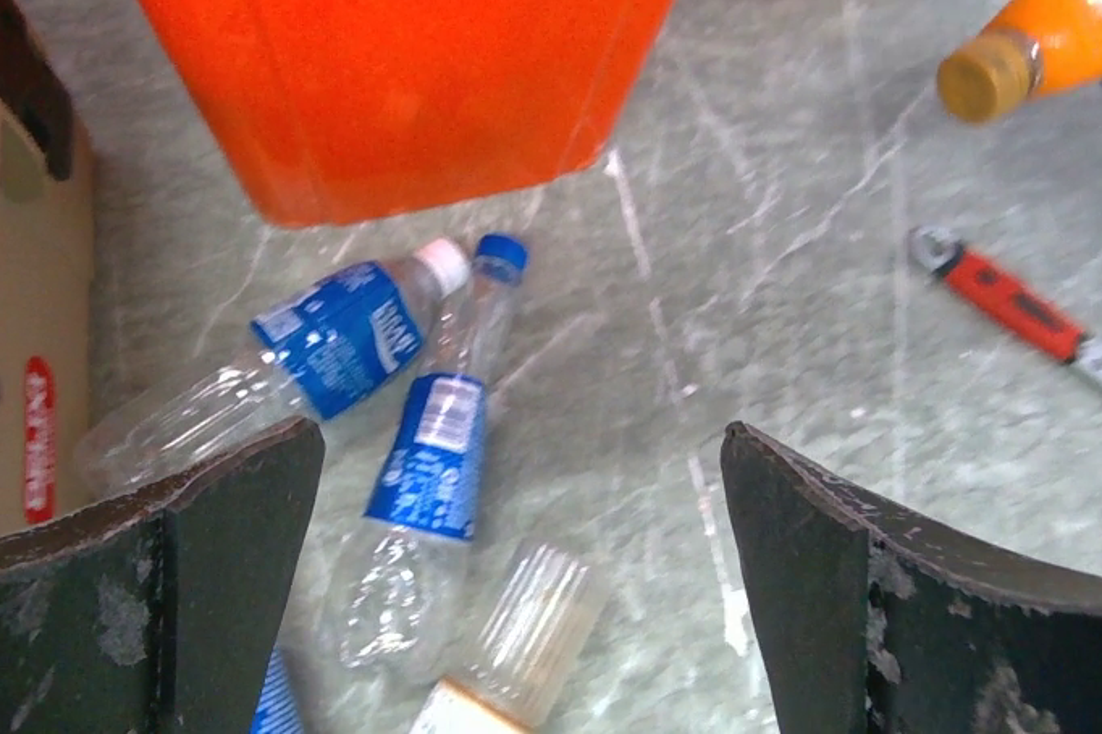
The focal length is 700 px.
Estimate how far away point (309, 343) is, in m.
0.34
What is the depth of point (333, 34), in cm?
28.7
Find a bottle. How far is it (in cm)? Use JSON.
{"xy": [336, 338], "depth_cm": 34.6}
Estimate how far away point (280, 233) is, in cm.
42.4
